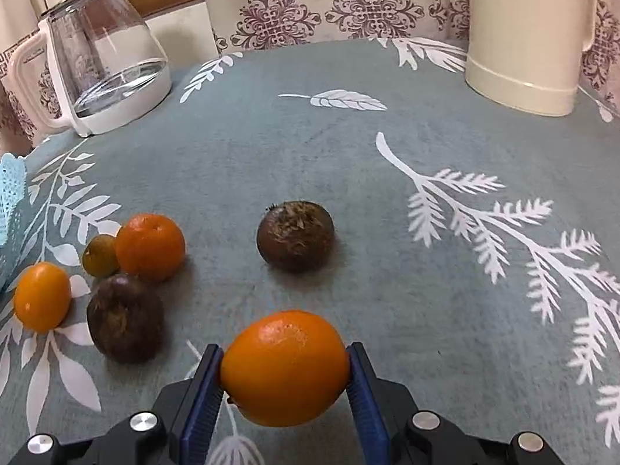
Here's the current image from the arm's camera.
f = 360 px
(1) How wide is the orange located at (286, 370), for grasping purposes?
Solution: About 39 mm across.
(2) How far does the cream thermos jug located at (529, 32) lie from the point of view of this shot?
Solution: Roughly 209 mm from the viewpoint.
